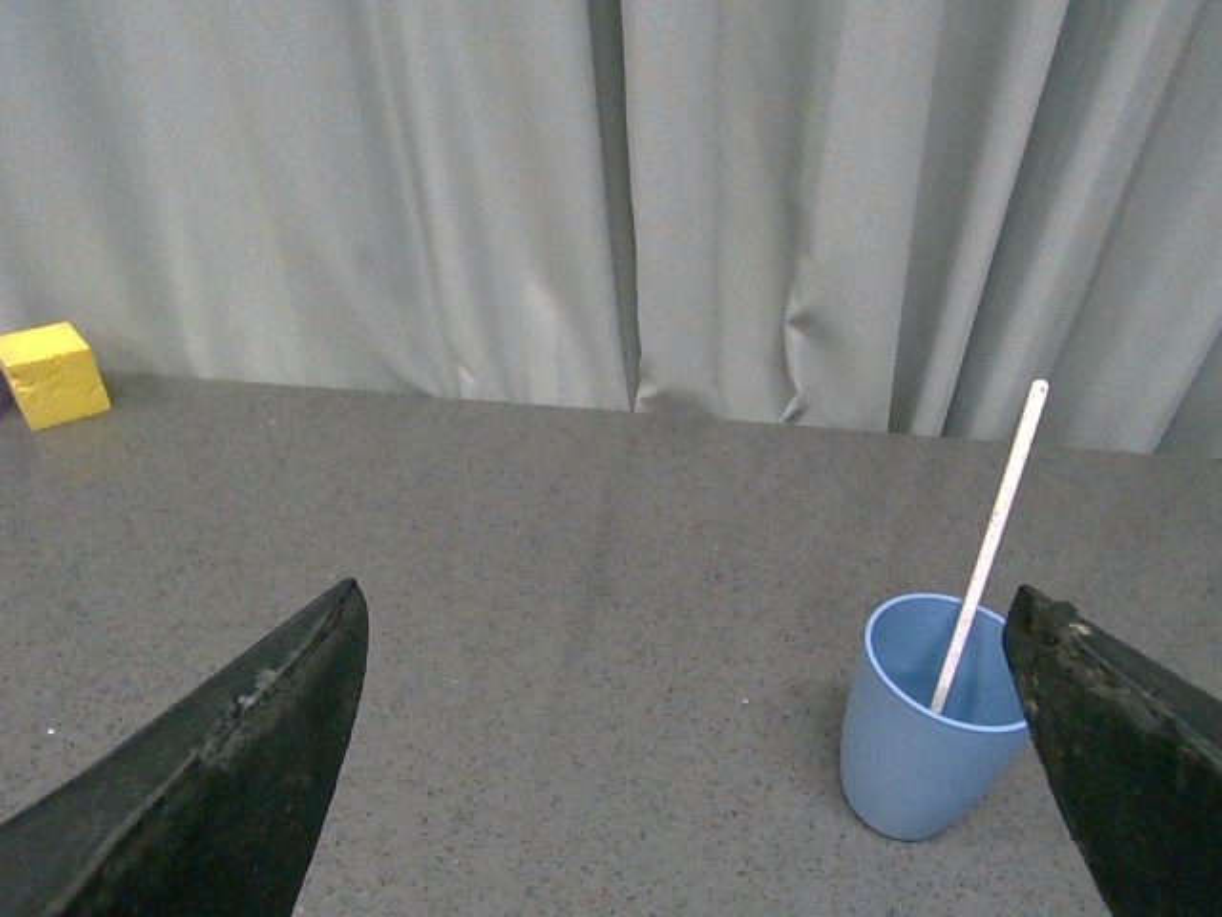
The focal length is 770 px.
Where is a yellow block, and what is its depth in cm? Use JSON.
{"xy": [52, 373], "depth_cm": 61.3}
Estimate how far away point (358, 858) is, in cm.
35.1
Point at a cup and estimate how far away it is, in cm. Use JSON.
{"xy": [921, 734], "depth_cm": 31.1}
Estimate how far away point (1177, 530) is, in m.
0.61
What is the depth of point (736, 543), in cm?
55.6
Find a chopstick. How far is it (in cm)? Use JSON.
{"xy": [993, 541], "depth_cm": 31.1}
